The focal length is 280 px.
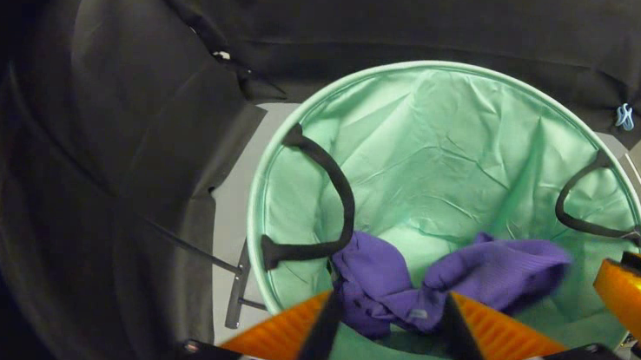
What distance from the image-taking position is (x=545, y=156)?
0.273 meters

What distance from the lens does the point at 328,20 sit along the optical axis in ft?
1.976

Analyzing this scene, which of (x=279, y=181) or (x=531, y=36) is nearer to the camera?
(x=279, y=181)

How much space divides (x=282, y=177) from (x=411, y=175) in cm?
29.6

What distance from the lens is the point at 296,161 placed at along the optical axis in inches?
9.55

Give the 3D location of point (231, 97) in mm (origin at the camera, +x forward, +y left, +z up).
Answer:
(817, 295, 287)

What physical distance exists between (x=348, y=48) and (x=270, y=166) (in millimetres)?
612

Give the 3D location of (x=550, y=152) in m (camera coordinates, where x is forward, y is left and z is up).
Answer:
(0.264, -0.290, 0.043)

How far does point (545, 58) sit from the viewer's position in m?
0.466

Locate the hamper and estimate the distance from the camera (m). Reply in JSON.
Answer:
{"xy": [450, 150], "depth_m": 0.407}

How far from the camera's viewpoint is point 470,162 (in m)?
0.403

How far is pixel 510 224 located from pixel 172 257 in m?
0.748

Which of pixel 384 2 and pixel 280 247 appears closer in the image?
pixel 280 247

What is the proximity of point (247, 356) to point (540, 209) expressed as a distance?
1.312 feet

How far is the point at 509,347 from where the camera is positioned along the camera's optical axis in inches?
2.57

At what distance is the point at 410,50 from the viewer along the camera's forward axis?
2.119 ft

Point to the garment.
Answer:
[450,282]

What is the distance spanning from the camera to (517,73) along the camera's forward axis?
1.815 feet

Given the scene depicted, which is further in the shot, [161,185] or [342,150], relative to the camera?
[161,185]
